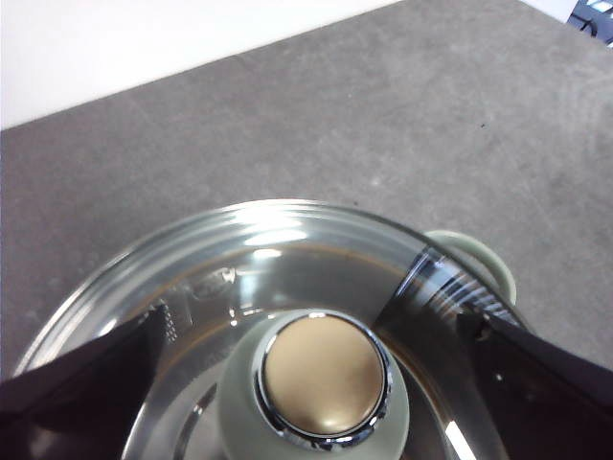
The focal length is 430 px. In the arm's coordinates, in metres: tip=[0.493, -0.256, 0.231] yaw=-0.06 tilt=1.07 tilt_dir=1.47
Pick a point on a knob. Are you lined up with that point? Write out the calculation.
Knob: pixel (325, 377)
Where the gripper would land, going straight down: (308, 349)
Offset right in the picture ≈ 0.006 m
Offset up in the picture ≈ -0.009 m
Picture right, in the arm's axes = (cos(yaw), sin(yaw)) = (cos(-0.06), sin(-0.06)) = (0.998, -0.060)
Picture up, in the arm's axes = (-sin(yaw), cos(yaw)) = (0.060, 0.998)
Move = offset right * picture right + offset up * picture up = 0.006 * (0.998, -0.060) + (-0.009) * (0.060, 0.998) = (0.005, -0.009) m
New position = tip + move = (0.493, -0.256) + (0.005, -0.009) = (0.498, -0.265) m
Distance to move = sqrt(0.005^2 + (-0.009)^2) = 0.010 m
Lined up (within 0.02 m)? 0.010 < 0.02, so yes
